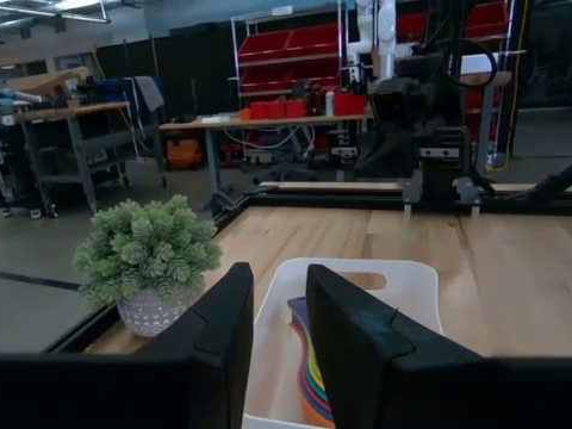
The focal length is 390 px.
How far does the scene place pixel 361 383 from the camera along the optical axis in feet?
0.23

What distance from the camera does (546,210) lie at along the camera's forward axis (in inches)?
25.86

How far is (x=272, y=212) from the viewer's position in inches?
29.86

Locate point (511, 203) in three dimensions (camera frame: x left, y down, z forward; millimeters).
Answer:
(-372, -19, 670)

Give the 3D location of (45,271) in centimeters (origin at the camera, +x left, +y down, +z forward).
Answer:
(165.6, 39.0, 250.6)

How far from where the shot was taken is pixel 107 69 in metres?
4.23

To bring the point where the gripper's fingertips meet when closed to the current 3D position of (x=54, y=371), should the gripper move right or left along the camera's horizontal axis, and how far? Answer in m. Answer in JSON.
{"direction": "left", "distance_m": 0.021}

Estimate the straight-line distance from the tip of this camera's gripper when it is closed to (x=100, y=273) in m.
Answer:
0.29

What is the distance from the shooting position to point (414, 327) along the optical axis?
0.07 m

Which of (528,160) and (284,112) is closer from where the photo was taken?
(284,112)

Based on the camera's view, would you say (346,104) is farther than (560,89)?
No

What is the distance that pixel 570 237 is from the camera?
1.884 ft

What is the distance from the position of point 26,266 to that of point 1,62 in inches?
143.64

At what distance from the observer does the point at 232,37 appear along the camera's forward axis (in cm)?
390.7

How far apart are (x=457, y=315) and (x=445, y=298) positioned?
3.5 centimetres

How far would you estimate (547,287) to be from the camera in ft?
1.49

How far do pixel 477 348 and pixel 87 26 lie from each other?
5.67 m

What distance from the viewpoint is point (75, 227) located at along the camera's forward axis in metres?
3.33

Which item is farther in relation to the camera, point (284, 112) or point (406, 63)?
point (284, 112)

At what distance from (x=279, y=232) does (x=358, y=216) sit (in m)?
0.15

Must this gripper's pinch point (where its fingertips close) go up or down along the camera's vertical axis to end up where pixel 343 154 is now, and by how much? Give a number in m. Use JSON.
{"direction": "up", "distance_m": 0.104}

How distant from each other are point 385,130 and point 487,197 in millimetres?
305

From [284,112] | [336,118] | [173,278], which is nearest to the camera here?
[173,278]

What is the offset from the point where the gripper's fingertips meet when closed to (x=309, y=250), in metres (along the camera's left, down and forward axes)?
(-0.033, 0.034, 0.470)

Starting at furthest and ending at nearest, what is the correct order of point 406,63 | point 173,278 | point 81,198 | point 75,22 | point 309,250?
point 75,22
point 81,198
point 309,250
point 406,63
point 173,278

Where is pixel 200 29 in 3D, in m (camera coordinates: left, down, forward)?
(0.903, -1.952, 4.002)

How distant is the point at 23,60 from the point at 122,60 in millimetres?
1711
